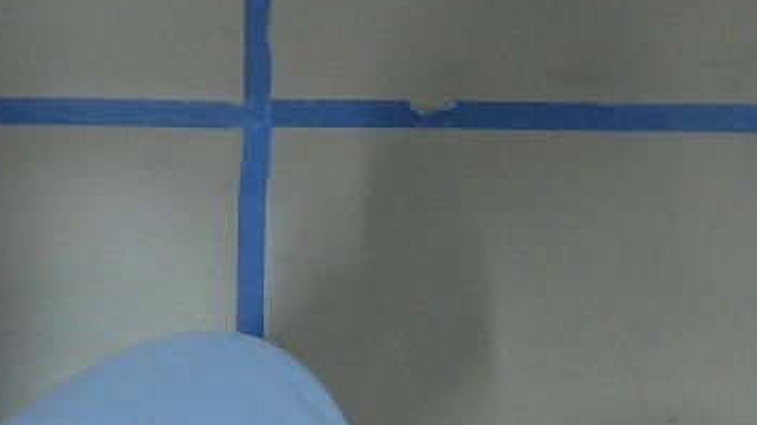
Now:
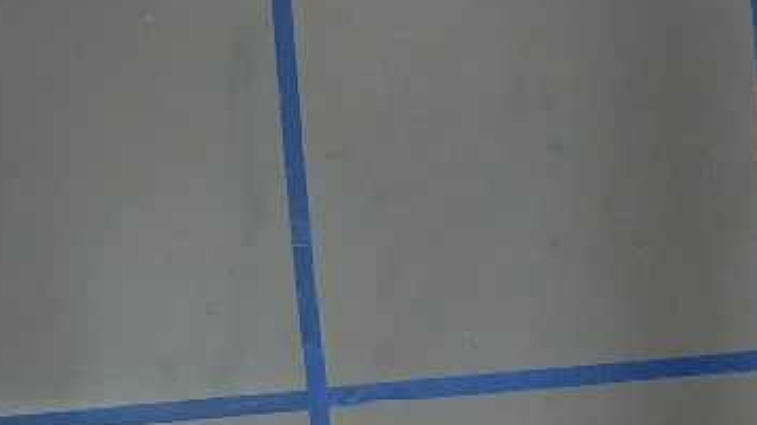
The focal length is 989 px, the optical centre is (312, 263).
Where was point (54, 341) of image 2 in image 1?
[590, 1]
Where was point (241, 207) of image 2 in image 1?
out of view
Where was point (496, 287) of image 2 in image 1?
out of view
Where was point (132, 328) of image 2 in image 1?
out of view
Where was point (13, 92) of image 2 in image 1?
out of view
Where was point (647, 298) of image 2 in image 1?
out of view
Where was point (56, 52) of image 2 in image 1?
out of view
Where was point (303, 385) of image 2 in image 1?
out of view
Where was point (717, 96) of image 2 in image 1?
out of view
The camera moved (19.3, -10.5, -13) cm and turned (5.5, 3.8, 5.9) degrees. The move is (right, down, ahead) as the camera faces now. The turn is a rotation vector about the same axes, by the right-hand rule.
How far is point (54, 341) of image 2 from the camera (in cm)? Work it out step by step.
Match in image 1: (590, 1)
Lens distortion: small
With the camera's turn undone = (590, 1) rotated by (-5.5, -3.8, -5.9) degrees = (493, 81)
Disparity in x = 493 − 54 = 439 px
Pixels from centre = 493 − 312 = 181 px
Depth = (focal length × move right − pixels from centre × move ahead) ÷ disparity = (989 × 19.3 − 181 × (-13)) ÷ 439 = (19087.7 − (-2353)) ÷ 439 = 21440.7 ÷ 439 = 48.8 cm
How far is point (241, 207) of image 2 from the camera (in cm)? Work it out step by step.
Match in image 1: out of view, so can't triangulate
Depth ≈ 48.8 cm
